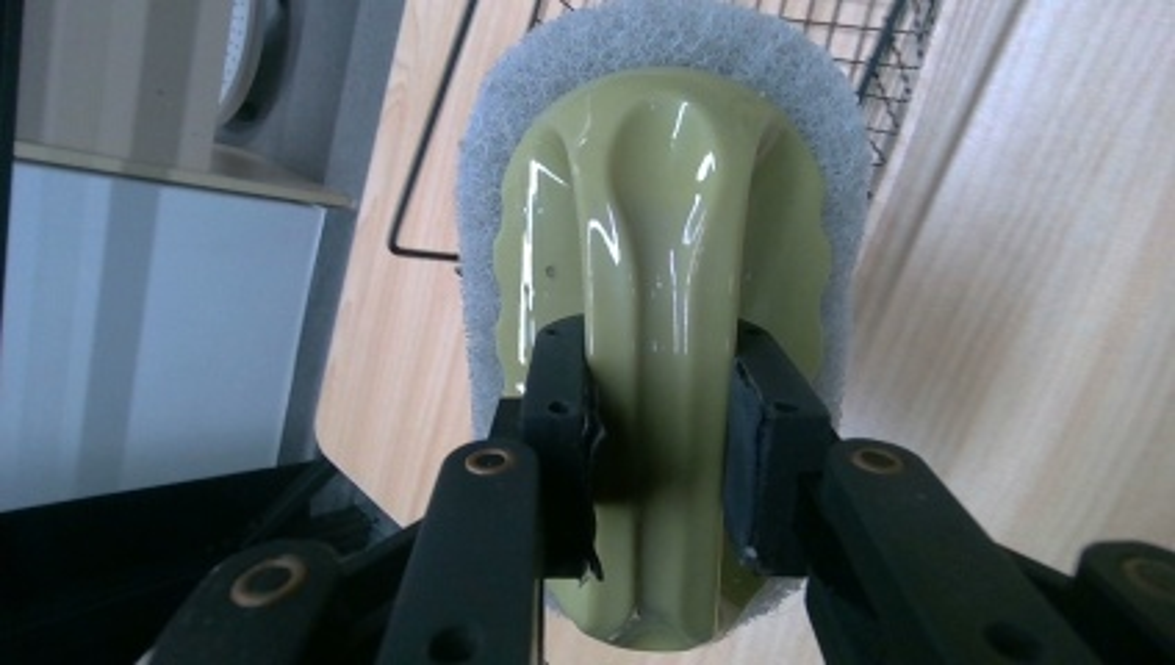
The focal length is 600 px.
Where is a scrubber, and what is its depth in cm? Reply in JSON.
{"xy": [663, 181], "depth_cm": 8.6}
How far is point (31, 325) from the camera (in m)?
1.06
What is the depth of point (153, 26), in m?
1.07
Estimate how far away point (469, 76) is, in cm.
38.7
